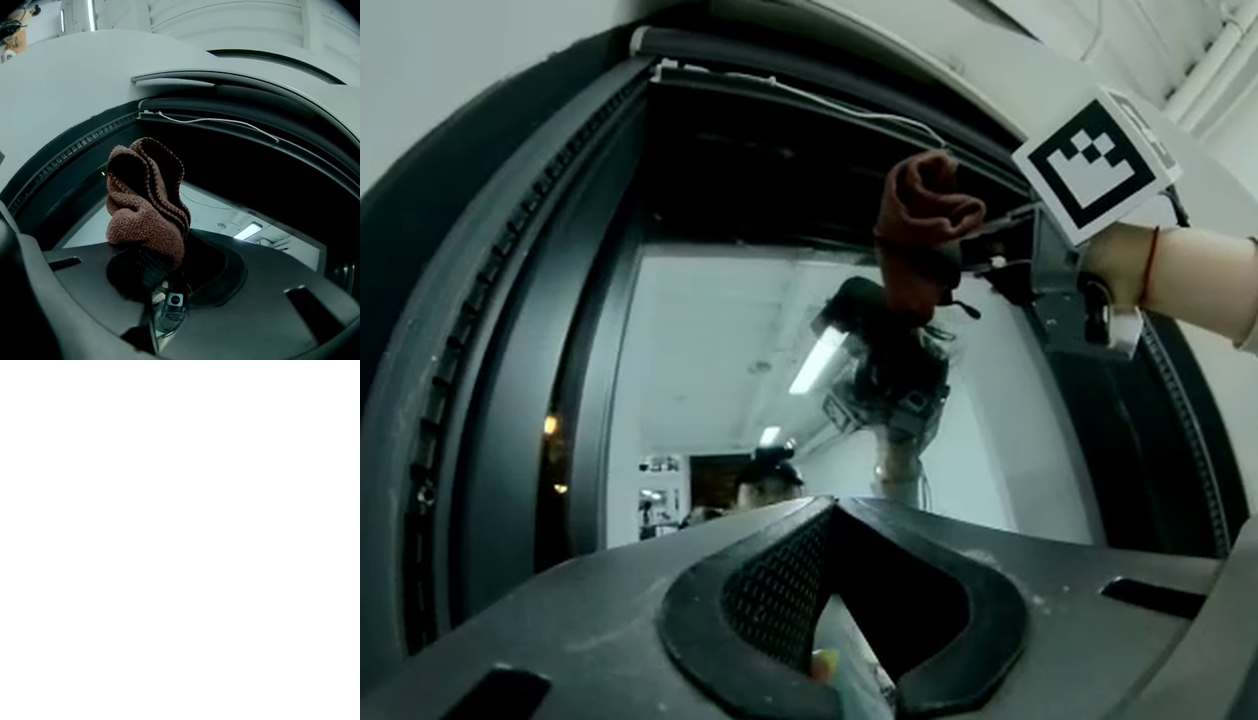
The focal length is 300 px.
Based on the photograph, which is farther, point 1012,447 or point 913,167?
point 1012,447

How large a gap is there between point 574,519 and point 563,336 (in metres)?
0.114

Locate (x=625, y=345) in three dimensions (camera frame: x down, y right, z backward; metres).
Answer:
(-0.015, -0.198, -0.305)

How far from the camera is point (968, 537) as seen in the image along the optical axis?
0.066m

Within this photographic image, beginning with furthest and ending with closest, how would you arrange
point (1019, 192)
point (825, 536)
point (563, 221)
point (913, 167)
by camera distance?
point (1019, 192) → point (913, 167) → point (563, 221) → point (825, 536)

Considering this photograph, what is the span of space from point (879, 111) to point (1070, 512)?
709mm

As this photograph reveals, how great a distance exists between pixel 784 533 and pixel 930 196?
8.71 inches

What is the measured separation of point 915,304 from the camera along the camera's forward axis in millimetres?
261

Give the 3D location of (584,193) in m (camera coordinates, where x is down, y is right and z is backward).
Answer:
(-0.104, -0.144, -0.155)

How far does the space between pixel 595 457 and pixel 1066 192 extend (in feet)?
1.165

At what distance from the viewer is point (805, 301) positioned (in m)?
2.073

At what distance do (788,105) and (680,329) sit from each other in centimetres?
236.6

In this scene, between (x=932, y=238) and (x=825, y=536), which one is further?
(x=932, y=238)

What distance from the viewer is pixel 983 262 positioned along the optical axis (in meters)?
0.201

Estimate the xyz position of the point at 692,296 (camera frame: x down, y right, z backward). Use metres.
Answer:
(-0.450, -0.838, -2.091)

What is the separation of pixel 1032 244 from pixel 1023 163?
5.6cm

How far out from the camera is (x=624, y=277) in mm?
271

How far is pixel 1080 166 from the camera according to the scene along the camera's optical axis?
10.8 centimetres

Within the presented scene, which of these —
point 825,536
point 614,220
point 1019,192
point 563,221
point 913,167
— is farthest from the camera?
point 1019,192

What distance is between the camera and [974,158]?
329 mm

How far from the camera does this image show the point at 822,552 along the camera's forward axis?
97 mm

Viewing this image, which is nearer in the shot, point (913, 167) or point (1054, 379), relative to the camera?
point (913, 167)

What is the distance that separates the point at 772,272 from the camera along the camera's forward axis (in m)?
1.980
